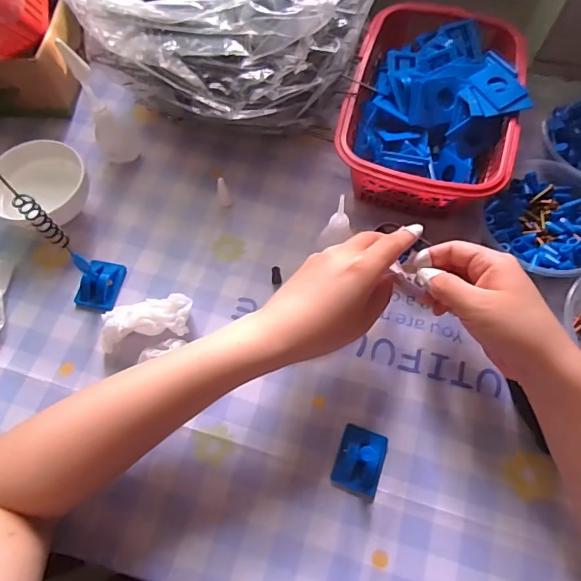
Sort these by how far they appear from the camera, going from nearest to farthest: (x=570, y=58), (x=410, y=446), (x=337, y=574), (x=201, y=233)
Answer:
(x=337, y=574), (x=410, y=446), (x=201, y=233), (x=570, y=58)

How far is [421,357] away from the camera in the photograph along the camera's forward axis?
378 mm

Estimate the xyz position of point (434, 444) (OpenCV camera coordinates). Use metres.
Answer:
(0.113, 0.121, 0.350)

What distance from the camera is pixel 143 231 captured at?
43.4cm

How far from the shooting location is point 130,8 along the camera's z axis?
1.152ft

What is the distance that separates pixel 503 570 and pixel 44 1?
64.1cm

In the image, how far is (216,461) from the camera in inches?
13.74

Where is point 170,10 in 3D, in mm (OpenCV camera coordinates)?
(-96, -224, 355)

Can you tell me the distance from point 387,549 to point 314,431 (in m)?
0.096

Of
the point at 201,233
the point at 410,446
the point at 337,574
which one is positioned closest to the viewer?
the point at 337,574

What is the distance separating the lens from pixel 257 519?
1.086ft

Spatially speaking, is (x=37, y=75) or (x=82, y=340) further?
(x=37, y=75)

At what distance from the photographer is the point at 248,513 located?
1.092 ft

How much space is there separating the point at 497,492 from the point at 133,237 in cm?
38.2

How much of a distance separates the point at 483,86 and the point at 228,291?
289mm

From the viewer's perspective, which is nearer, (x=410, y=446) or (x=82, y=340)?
(x=410, y=446)

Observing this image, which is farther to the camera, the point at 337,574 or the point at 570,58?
the point at 570,58

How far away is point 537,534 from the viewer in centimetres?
32.0

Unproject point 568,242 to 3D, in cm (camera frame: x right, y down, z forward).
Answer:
(23.9, -4.1, 38.2)

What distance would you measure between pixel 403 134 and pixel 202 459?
12.94 inches

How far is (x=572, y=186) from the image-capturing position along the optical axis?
407 mm

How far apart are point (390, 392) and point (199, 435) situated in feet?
0.523

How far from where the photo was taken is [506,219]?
391mm
